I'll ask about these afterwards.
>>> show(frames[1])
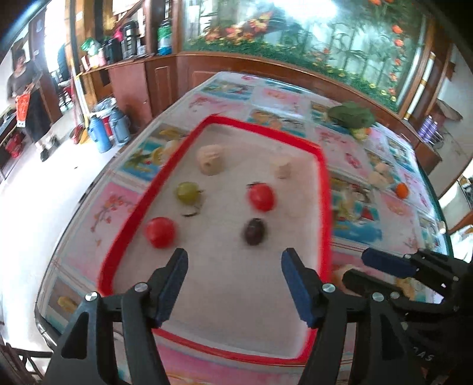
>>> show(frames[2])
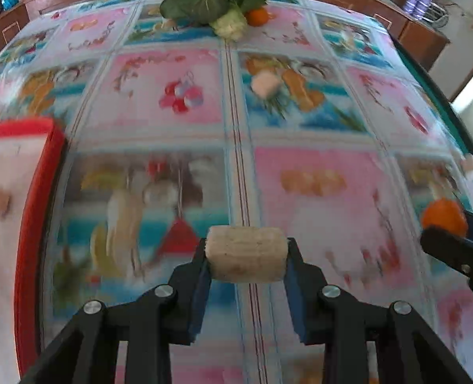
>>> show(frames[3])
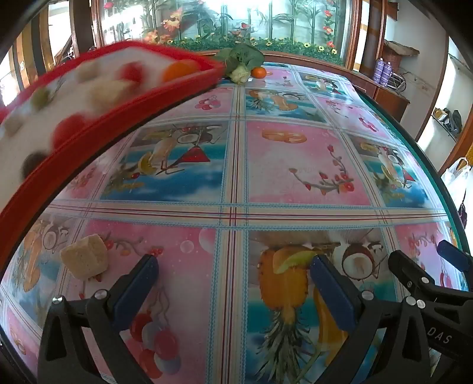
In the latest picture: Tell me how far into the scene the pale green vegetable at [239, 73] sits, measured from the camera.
28.8 centimeters.
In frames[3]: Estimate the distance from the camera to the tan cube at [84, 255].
8.4 centimeters.
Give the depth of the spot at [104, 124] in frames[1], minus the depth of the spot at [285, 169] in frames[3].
100.6 centimeters.
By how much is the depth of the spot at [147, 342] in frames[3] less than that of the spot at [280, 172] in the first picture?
15.7 centimeters.
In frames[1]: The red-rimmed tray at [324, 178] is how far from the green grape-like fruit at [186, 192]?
17.8 centimeters.
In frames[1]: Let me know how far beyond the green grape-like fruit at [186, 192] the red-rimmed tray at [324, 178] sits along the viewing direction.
3.3 centimeters.
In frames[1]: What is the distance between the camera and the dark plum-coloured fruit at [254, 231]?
17.2 centimeters.
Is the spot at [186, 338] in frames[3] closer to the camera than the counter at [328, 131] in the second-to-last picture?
Yes.
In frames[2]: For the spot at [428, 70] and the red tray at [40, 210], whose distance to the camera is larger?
The spot at [428, 70].
